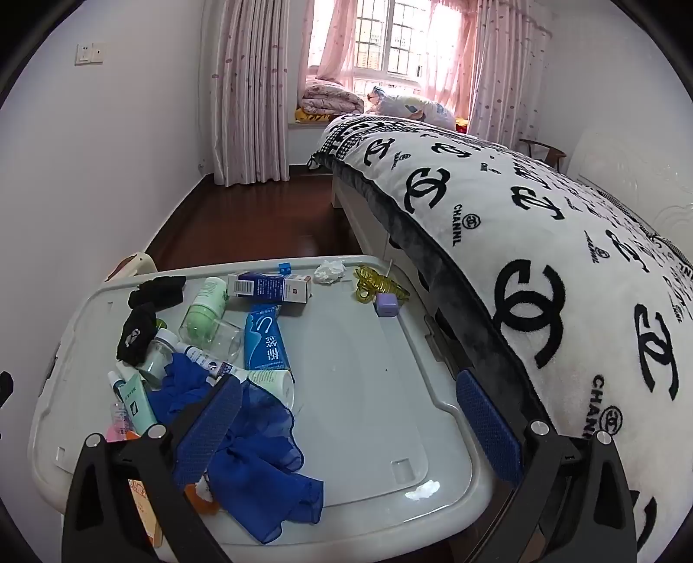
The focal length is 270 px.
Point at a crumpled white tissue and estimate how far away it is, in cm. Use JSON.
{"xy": [328, 272], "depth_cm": 41.1}
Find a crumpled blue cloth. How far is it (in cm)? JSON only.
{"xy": [259, 455], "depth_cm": 19.4}
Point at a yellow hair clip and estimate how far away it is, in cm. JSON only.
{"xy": [377, 284], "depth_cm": 40.1}
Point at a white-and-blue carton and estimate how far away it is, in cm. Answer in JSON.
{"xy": [272, 287], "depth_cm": 34.7}
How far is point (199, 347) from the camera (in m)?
0.302
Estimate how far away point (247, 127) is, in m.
1.427
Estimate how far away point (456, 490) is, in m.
0.204
